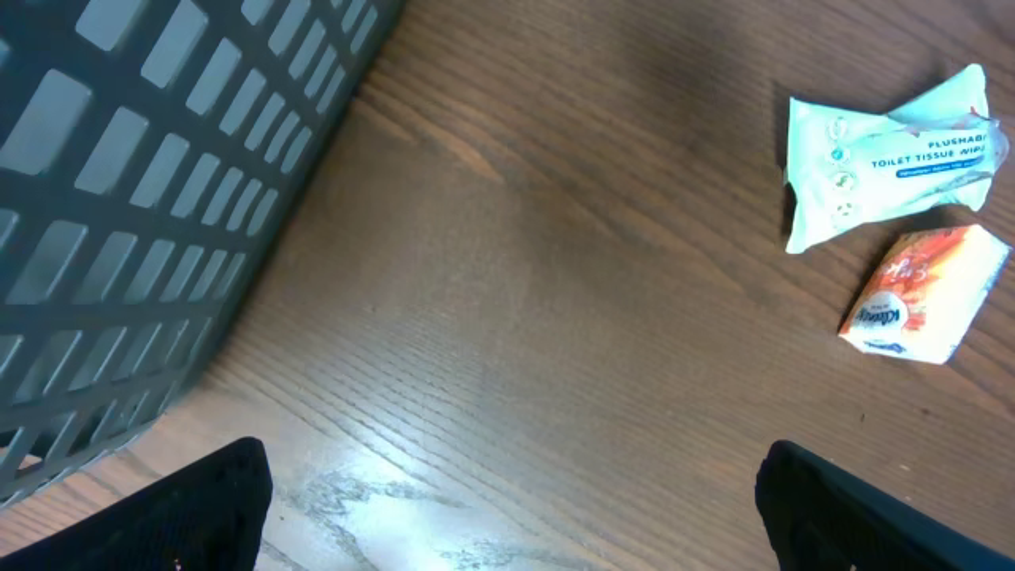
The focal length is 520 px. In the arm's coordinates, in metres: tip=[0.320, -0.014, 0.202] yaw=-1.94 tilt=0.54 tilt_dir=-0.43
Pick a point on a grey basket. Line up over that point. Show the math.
Grey basket: pixel (175, 97)
Going straight down, the gripper lands at: (496, 374)
Offset right in the picture ≈ -0.105 m
Offset up in the picture ≈ 0.099 m
Picture right, in the arm's axes = (cos(yaw), sin(yaw)) = (cos(-1.94), sin(-1.94)) = (-0.361, -0.933)
Picture up, in the arm's axes = (-sin(yaw), cos(yaw)) = (0.933, -0.361)
Move = offset right × picture right + offset up × picture up = -0.105 × (-0.361, -0.933) + 0.099 × (0.933, -0.361) = (0.130, 0.062) m
Target = tip + move = (0.320, -0.014) + (0.130, 0.062) = (0.450, 0.048) m
Distance to move = √(0.130² + 0.062²) = 0.144 m
Already lined up (within 0.02 m)? 0.144 ≥ 0.02, so no
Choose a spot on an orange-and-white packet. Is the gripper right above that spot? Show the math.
Orange-and-white packet: pixel (936, 276)
Going straight down, the gripper lands at: (496, 374)
Offset right in the picture ≈ 0.228 m
Offset up in the picture ≈ 0.056 m
Picture right, in the arm's axes = (cos(yaw), sin(yaw)) = (cos(-1.94), sin(-1.94)) = (-0.361, -0.933)
Picture up, in the arm's axes = (-sin(yaw), cos(yaw)) = (0.933, -0.361)
Move = offset right × picture right + offset up × picture up = 0.228 × (-0.361, -0.933) + 0.056 × (0.933, -0.361) = (-0.030, -0.233) m
Target = tip + move = (0.320, -0.014) + (-0.030, -0.233) = (0.290, -0.247) m
Distance to move = √((-0.030)² + (-0.233)²) = 0.235 m
Lined up (within 0.02 m)? 0.235 ≥ 0.02, so no
